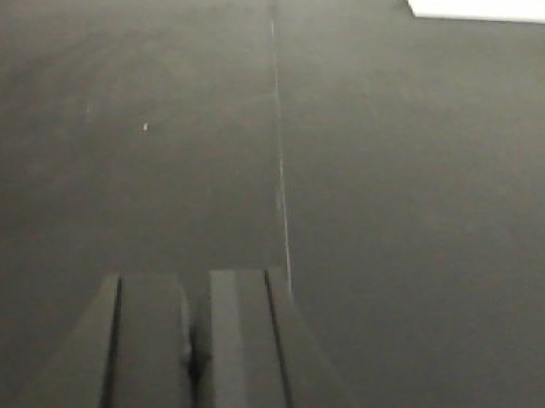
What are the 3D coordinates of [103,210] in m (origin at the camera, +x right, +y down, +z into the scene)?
(-0.096, 0.004, 0.384)

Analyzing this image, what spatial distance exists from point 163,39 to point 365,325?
353 millimetres

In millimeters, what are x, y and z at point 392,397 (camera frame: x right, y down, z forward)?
(49, 80, 303)

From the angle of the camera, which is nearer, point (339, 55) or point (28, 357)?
point (28, 357)

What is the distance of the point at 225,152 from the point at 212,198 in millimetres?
53

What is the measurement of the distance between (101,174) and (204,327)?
13.02 inches

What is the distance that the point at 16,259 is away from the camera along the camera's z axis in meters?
0.344

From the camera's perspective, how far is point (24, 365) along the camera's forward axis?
29.2cm

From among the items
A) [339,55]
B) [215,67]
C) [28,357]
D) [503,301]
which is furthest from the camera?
[339,55]

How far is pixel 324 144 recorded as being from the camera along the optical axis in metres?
0.465

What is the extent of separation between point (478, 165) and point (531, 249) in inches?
3.30

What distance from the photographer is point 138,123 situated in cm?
46.7

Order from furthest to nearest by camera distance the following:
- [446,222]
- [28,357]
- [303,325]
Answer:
[446,222], [28,357], [303,325]

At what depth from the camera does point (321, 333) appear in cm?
32.7

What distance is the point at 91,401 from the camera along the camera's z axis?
0.256ft

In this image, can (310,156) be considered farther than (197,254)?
Yes

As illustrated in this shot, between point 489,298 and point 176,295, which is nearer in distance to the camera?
point 176,295

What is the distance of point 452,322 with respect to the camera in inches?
13.48

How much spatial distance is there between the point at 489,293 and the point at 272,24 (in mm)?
362

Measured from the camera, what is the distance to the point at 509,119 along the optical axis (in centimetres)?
51.6

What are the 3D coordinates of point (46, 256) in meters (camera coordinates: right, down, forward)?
(-0.117, 0.028, 0.348)

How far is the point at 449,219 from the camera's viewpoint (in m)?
0.410

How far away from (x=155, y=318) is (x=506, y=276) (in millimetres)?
308
